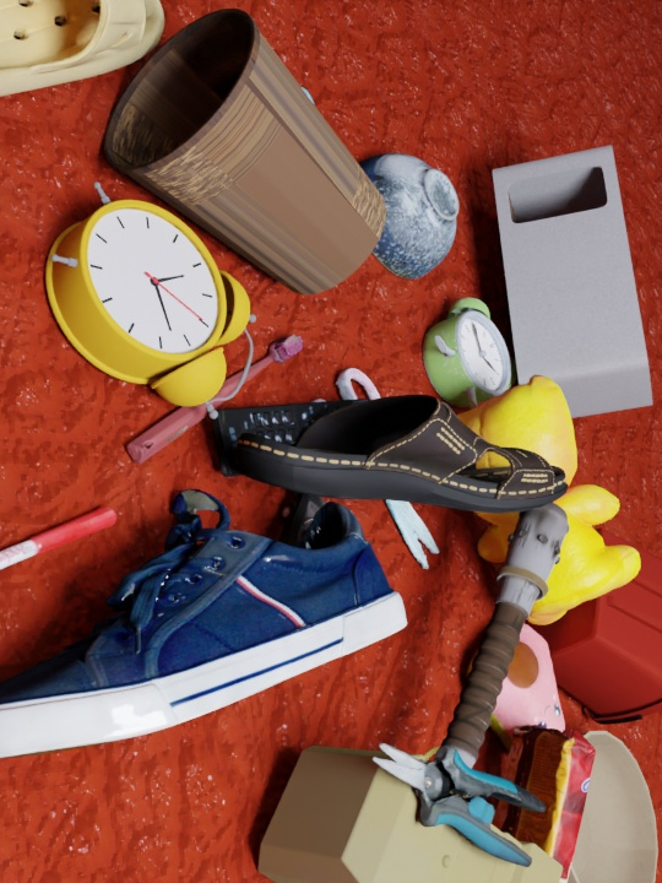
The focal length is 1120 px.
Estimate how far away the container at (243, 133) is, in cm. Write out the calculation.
Edge pixels: (153, 53), (328, 290)
Real size parallel to the image plane ≈ 20.6 cm
Apparent size = sqrt((328 - 153)^2 + (290 - 53)^2) = 295 px
Distance from the camera = focal length * real size / apparent size = 1120 * 20.6 / 295 = 78.2 cm
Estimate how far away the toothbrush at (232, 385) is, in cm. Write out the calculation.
Edge pixels: (129, 456), (300, 337)
Real size parallel to the image plane ≈ 14.3 cm
Apparent size = sqrt((300 - 129)^2 + (456 - 337)^2) = 208 px
Distance from the camera = focal length * real size / apparent size = 1120 * 14.3 / 208 = 77.0 cm
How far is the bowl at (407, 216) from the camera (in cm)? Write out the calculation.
Edge pixels: (410, 155), (410, 279)
Real size parallel to the image plane ≈ 10.9 cm
Apparent size = 279 - 155 = 124 px
Distance from the camera = focal length * real size / apparent size = 1120 * 10.9 / 124 = 98.5 cm
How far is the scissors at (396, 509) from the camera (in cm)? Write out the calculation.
Edge pixels: (345, 369), (429, 567)
Real size parallel to the image plane ≈ 17.2 cm
Apparent size = sqrt((429 - 345)^2 + (567 - 369)^2) = 215 px
Distance from the camera = focal length * real size / apparent size = 1120 * 17.2 / 215 = 89.6 cm
